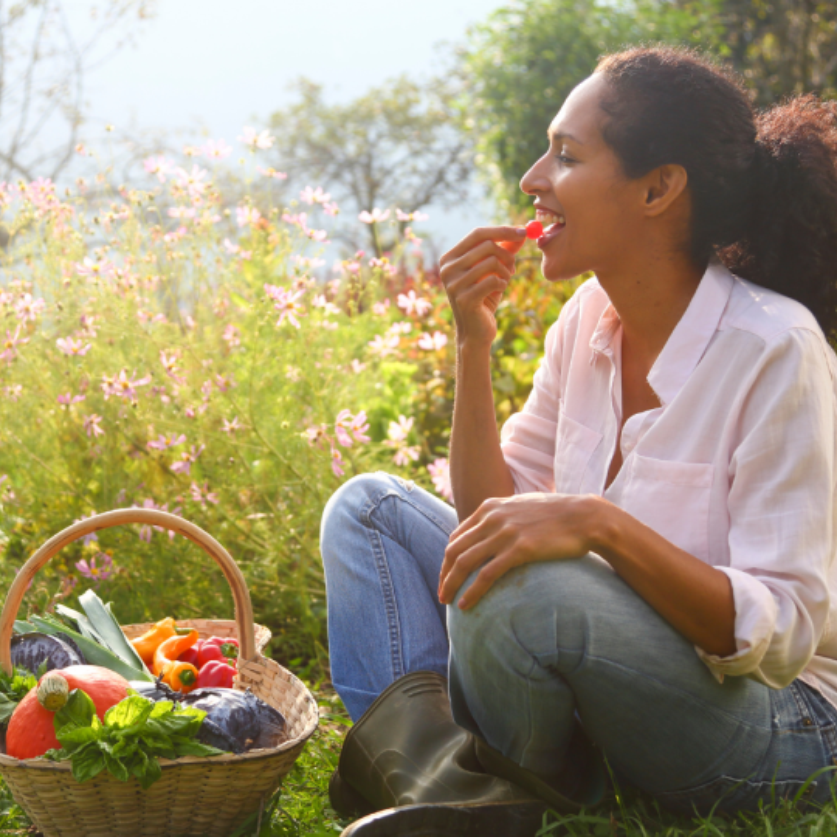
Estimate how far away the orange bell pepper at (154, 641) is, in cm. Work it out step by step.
Edge pixels: (134, 649), (175, 620)
Real size ≈ 9.8 cm
Size in the image = √((175 − 134)² + (649 − 620)²) = 50 px
Focal length ≈ 1010 px
Depth = focal length × real size ÷ size in the image = 1010 × 9.8 ÷ 50 = 198.0 cm
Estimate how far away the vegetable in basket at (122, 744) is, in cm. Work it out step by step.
Edge pixels: (57, 735), (222, 750)
Real size ≈ 24.0 cm
Size in the image = √((222 − 57)² + (750 − 735)²) = 166 px
Depth = focal length × real size ÷ size in the image = 1010 × 24.0 ÷ 166 = 146.0 cm
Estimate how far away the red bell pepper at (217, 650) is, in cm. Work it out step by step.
Edge pixels: (195, 648), (239, 648)
Real size ≈ 8.4 cm
Size in the image = 239 − 195 = 44 px
Depth = focal length × real size ÷ size in the image = 1010 × 8.4 ÷ 44 = 192.8 cm
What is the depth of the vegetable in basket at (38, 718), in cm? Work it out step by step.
Edge pixels: (6, 753), (121, 676)
Real size ≈ 21.2 cm
Size in the image = √((121 − 6)² + (753 − 676)²) = 138 px
Depth = focal length × real size ÷ size in the image = 1010 × 21.2 ÷ 138 = 155.2 cm
